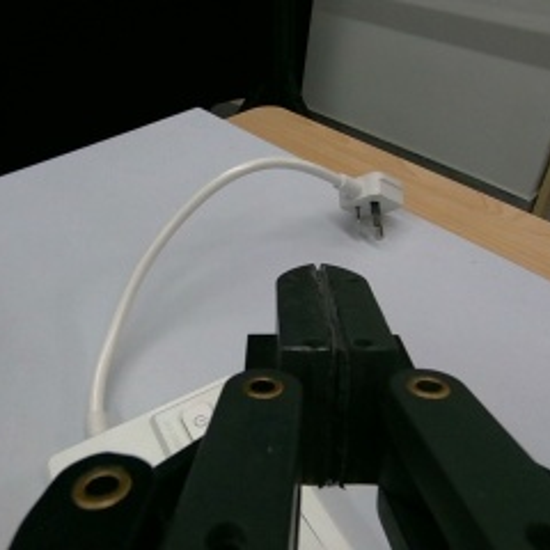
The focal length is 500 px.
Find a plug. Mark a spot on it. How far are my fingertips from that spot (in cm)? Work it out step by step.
Where the fingertips would meet: pixel (313, 303), depth ≈ 11.2 cm
Plug: pixel (370, 193), depth ≈ 32.3 cm
Ahead = object depth − fingertip depth = 32.3 − 11.2 = 21.1 cm
Right of the fingertips ≈ 5.3 cm
Down from the fingertips ≈ -5.9 cm
Distance = √(ahead² + right² + down²) = √(21.1² + 5.3² + (-5.9)²) = 22.5 cm
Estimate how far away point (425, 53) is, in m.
1.384
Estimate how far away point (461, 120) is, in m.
1.404
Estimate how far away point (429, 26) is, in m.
1.338
